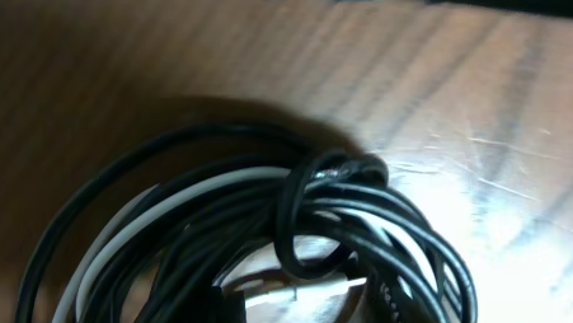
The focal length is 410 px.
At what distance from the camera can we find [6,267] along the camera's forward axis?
0.120 metres

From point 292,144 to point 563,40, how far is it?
9.7cm

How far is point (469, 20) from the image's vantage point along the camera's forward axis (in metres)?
0.126

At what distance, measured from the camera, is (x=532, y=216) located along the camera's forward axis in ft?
0.466

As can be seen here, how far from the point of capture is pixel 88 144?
0.118 m

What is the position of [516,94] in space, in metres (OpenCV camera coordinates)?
(0.076, -0.022, 0.133)

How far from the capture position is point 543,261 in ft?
0.478

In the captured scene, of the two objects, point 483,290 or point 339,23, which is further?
point 483,290

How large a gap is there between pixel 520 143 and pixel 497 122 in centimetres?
1.2

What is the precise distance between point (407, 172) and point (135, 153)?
83 mm

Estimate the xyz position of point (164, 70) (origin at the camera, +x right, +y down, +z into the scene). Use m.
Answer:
(-0.034, -0.025, 0.117)

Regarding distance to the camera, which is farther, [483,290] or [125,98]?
[483,290]

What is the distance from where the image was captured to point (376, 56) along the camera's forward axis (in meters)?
0.124

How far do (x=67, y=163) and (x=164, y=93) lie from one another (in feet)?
0.109

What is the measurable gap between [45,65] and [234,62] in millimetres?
50

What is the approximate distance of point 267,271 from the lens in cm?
13.1

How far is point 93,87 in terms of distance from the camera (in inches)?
4.54

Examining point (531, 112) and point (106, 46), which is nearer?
point (106, 46)

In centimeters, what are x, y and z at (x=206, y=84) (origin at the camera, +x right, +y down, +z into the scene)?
(-2.3, -2.2, 11.9)

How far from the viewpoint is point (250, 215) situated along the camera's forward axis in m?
0.120

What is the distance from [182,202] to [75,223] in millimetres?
32
